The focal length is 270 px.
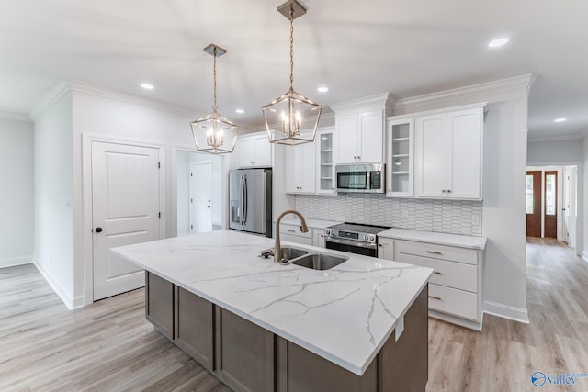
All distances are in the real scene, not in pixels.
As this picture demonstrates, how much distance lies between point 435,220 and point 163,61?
3.62m

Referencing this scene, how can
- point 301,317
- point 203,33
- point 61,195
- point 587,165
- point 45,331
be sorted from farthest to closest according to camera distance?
point 587,165
point 61,195
point 45,331
point 203,33
point 301,317

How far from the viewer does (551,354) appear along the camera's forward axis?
243cm

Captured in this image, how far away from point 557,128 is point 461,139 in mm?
3822

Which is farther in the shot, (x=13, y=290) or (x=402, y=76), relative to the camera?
(x=13, y=290)

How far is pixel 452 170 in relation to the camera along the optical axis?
3.16 metres

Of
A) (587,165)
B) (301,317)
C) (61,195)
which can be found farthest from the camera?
(587,165)

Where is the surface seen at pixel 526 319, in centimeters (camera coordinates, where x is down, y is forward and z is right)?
(137, 300, 257)

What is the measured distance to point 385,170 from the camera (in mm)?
3625

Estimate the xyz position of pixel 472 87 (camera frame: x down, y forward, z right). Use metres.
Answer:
(-1.28, 3.20, 2.10)

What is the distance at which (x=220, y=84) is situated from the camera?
3.29 meters

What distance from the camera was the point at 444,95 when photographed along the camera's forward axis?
3.40 metres

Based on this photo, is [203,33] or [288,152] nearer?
[203,33]

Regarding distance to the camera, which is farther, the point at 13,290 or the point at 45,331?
the point at 13,290

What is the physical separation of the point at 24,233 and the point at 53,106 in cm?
284

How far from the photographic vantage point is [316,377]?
1.38 metres

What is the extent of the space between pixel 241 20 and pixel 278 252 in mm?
1750

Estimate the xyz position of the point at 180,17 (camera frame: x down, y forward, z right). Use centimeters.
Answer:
(-129, 198, -82)

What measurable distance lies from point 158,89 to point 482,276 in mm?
4476

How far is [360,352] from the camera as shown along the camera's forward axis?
0.99 metres

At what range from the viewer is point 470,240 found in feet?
9.81

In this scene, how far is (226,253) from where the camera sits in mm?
2354

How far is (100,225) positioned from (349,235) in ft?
10.5
